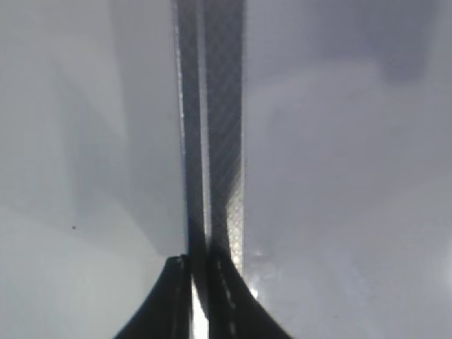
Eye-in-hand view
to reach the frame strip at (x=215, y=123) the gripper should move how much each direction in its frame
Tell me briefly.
Should be 4 millimetres to the right, 52 millimetres up and 6 millimetres forward.
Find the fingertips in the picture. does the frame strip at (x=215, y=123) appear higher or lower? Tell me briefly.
The frame strip at (x=215, y=123) is higher in the picture.
